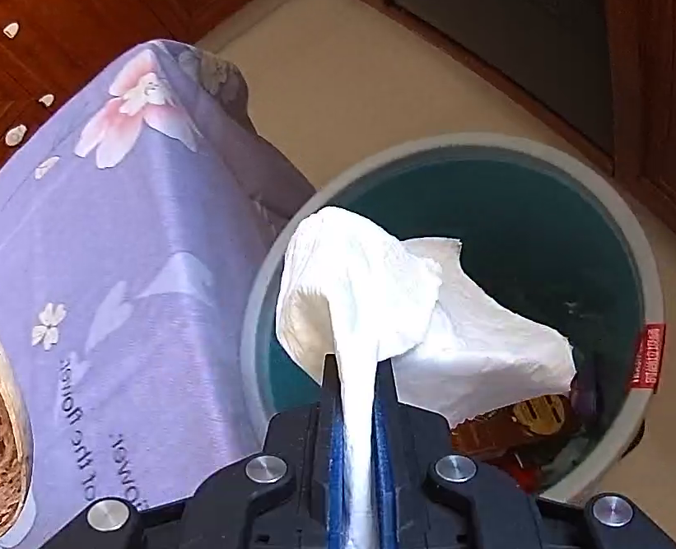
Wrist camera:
Where along the depth axis is the spot at (555, 267), counting from the camera (meters)? Use a full sentence.
Answer:
The depth of the spot at (555, 267) is 0.340 m.
In this photo, does the spot at (328, 543) lie less than 0.11 m from the point the shot was taken from? Answer yes or no.
Answer:
Yes
How far off is the spot at (463, 320) from whoever took this picture (meters)? Use a full sentence.
Answer:
The depth of the spot at (463, 320) is 0.133 m.
How far does the camera sit from the spot at (100, 132) (meters)? Use a full sentence.
Answer:
Measured from the camera, the spot at (100, 132) is 0.408 m away.
How far does the camera sit from the spot at (179, 332) (meters)? Use a full sentence.
Answer:
The camera is separated from the spot at (179, 332) by 0.251 m.
Let me know the depth of the spot at (334, 108). [meters] Use a full sentence.
Answer:
Along the camera's viewing axis, the spot at (334, 108) is 0.998 m out.
Let me know the depth of the spot at (230, 458). [meters] Use a full sentence.
Answer:
In camera coordinates, the spot at (230, 458) has a depth of 0.209 m.
